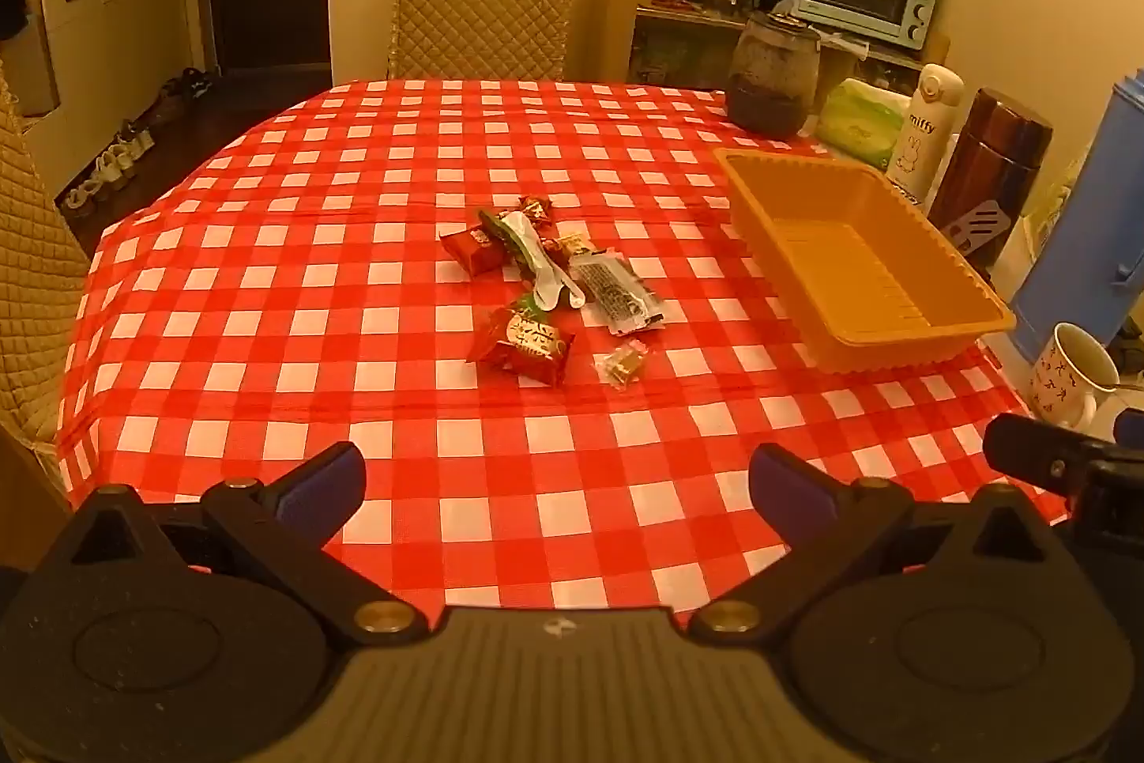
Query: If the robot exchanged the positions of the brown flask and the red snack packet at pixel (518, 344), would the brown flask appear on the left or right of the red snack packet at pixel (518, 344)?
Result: Left.
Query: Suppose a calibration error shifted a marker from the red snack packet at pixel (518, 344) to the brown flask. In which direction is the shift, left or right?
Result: Right.
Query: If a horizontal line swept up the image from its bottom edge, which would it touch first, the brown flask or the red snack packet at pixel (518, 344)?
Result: The red snack packet.
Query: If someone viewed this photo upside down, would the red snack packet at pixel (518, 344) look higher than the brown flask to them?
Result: Yes.
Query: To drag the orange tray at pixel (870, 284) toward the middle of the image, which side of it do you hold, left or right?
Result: Left.
